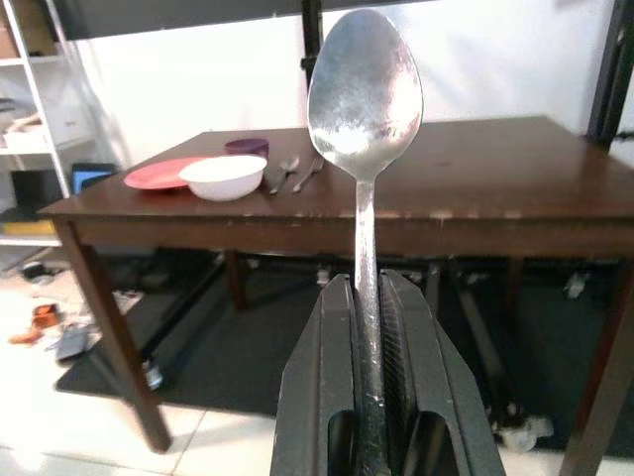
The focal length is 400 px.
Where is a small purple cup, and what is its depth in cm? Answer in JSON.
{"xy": [247, 146], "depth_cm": 81.2}
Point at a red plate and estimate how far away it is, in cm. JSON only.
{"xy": [156, 175], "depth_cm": 84.5}
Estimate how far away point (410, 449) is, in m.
0.069
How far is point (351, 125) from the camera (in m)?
0.135
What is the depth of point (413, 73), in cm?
13.8
